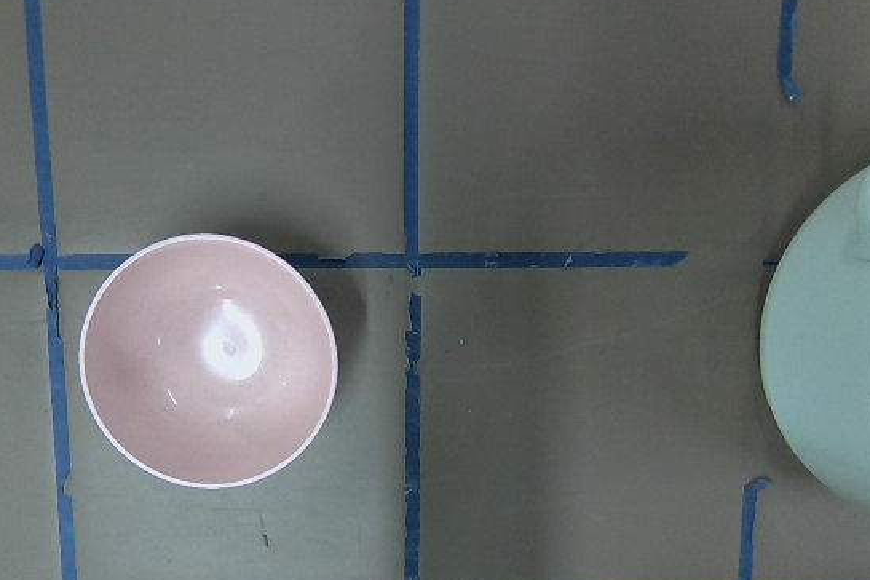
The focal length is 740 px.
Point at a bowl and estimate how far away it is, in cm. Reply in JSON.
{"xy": [206, 352], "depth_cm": 49.1}
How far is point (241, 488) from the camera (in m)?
0.512
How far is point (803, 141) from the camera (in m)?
0.486
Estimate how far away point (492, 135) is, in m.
0.481
